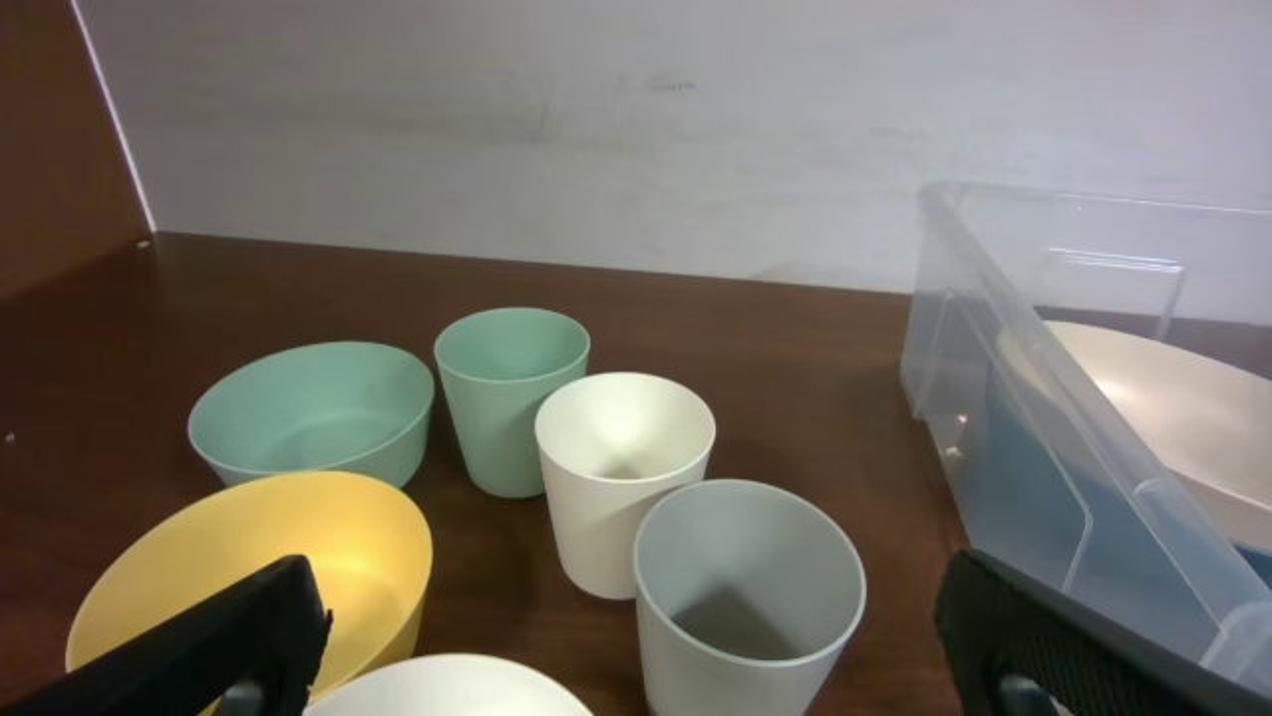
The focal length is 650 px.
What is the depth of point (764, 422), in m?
0.424
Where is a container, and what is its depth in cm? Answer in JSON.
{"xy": [1149, 269], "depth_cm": 43.2}
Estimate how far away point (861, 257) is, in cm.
59.9
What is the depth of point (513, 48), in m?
0.543
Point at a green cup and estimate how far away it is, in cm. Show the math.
Location: (509, 351)
Opposite edges: (512, 309), (512, 496)
Size in the image = 496 - 309 = 187 px
Physical size ~ 10.3 cm
Depth = focal length * physical size / size in the image = 650 * 10.3 / 187 = 35.8 cm
